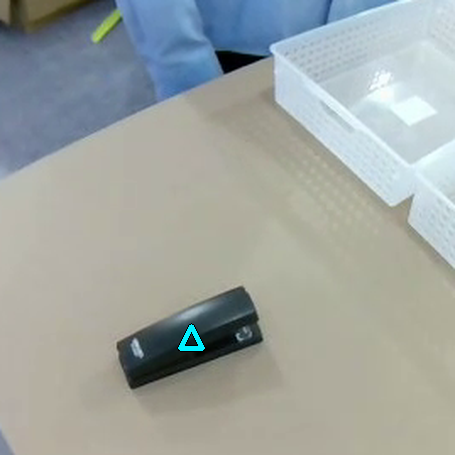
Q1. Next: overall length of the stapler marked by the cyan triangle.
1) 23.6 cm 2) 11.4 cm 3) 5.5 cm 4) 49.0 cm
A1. 2)

